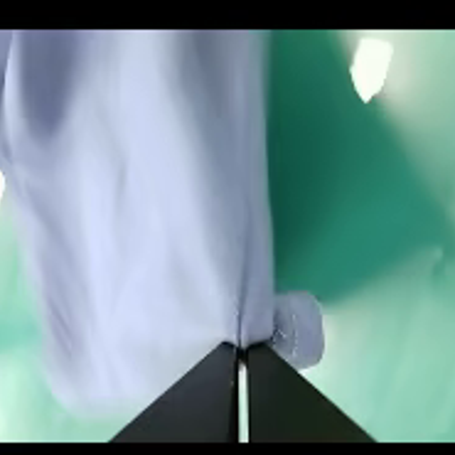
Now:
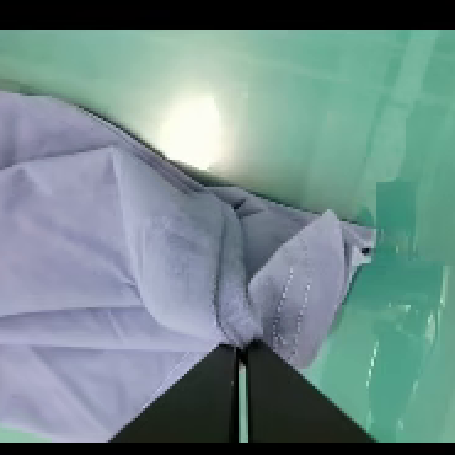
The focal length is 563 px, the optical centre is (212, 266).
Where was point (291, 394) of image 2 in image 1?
on the gripper
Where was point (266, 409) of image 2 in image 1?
on the gripper
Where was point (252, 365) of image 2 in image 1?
on the gripper
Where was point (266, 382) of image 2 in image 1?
on the gripper
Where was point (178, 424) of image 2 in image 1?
on the gripper
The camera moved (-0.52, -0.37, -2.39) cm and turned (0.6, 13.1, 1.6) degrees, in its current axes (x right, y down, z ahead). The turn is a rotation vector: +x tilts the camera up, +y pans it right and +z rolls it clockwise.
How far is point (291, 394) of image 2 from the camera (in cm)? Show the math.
In image 1: it moves with the camera, so can't triangulate
Estimated depth ≈ 12.6 cm
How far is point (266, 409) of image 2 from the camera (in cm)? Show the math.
In image 1: it moves with the camera, so can't triangulate
Estimated depth ≈ 12.1 cm
